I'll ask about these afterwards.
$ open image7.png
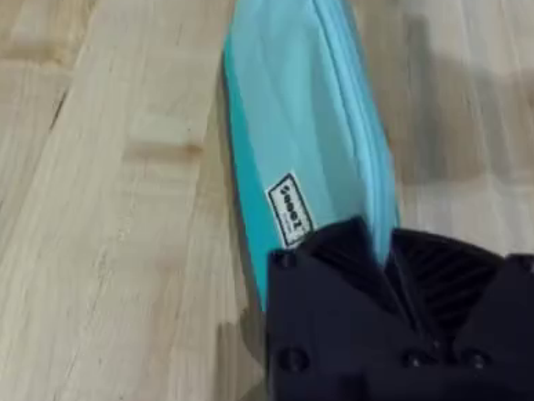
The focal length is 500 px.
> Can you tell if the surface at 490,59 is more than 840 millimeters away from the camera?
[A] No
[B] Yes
[A]
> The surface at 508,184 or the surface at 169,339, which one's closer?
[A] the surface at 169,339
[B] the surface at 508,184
[A]
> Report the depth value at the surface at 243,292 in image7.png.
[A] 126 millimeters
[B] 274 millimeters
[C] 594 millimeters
[B]
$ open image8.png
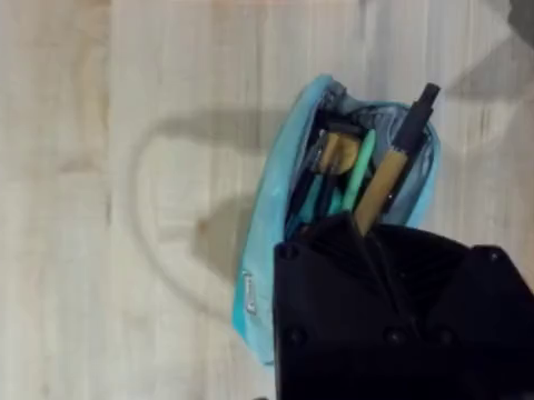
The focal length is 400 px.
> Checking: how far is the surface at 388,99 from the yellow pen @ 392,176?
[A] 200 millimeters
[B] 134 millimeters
[A]
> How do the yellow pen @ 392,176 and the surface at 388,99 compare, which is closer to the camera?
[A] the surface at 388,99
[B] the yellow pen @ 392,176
[B]
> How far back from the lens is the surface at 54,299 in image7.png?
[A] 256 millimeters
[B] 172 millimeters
[A]
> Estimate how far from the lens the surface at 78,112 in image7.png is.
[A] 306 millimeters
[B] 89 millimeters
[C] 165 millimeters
[A]
